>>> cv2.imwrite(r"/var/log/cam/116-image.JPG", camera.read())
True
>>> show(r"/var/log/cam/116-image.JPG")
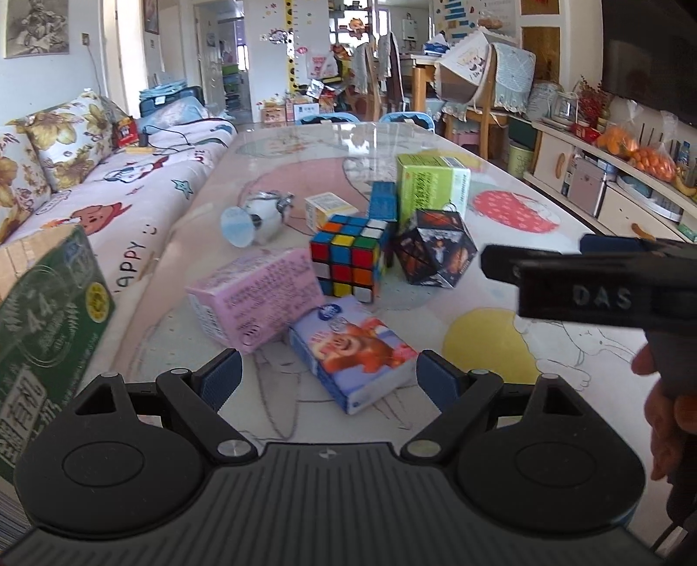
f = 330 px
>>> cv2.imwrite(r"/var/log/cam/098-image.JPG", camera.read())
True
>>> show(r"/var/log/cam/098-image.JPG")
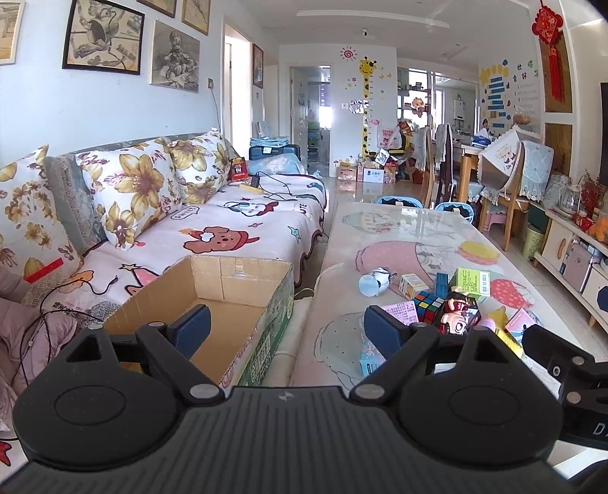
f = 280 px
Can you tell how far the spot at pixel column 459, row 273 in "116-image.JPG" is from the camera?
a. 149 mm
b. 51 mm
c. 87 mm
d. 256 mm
d
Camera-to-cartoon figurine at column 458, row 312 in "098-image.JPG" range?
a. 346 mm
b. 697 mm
a
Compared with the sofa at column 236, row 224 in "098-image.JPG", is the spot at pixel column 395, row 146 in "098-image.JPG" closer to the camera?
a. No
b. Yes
a
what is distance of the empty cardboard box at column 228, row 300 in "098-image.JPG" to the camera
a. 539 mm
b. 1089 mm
a
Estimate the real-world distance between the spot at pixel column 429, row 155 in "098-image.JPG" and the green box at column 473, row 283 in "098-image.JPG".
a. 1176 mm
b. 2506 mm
b
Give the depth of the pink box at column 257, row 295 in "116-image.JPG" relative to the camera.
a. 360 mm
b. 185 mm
b
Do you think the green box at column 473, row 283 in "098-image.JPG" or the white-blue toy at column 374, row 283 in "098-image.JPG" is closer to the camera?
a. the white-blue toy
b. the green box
b
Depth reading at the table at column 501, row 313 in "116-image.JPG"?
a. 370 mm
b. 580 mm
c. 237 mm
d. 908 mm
c
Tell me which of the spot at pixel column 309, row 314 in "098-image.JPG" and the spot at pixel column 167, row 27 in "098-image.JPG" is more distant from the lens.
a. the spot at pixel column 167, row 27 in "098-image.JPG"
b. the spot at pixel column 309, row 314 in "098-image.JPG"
a
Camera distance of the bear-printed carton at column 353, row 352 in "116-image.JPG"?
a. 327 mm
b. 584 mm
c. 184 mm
c
